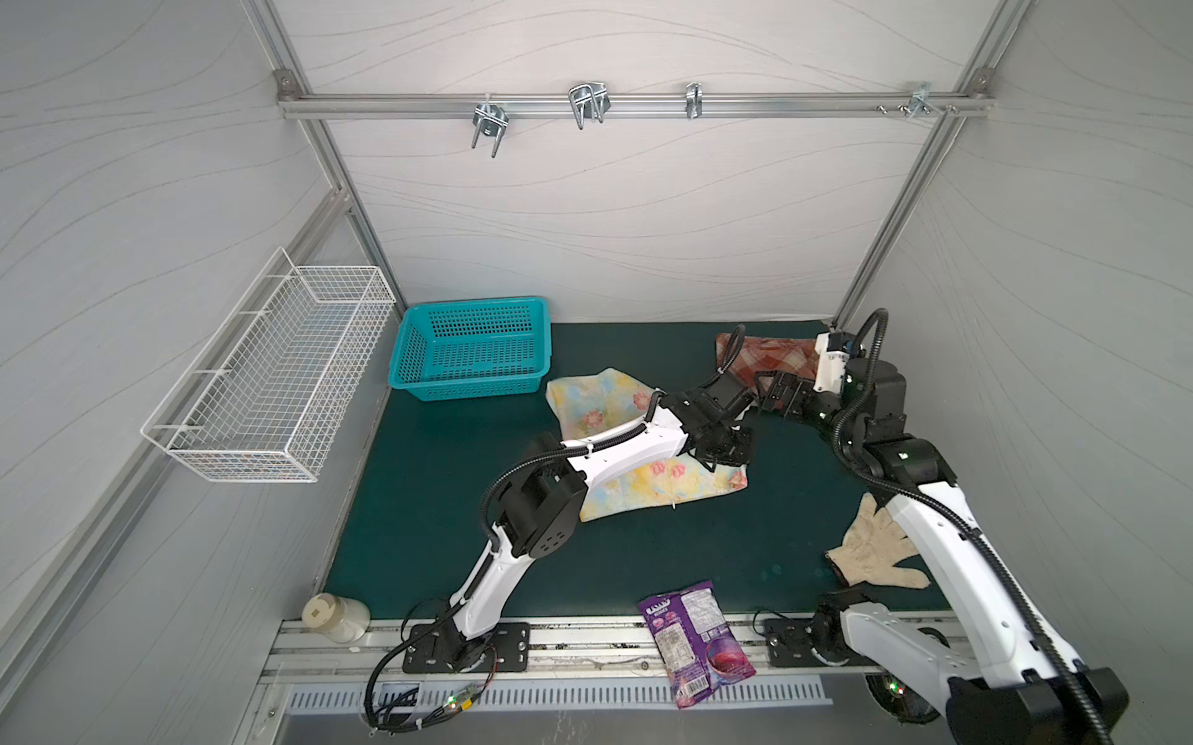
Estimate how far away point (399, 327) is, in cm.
108.9
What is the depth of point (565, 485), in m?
0.502
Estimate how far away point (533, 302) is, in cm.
114.9
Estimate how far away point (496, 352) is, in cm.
117.5
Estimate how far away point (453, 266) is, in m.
1.122
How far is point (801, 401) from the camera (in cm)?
66.8
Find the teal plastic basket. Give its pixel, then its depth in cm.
(496, 349), 118.1 cm
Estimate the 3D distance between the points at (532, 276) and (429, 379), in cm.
36.1
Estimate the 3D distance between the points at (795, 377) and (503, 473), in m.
0.437
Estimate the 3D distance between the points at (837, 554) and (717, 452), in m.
0.337
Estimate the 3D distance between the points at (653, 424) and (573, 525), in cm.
16.5
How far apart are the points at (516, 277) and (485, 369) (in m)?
0.243
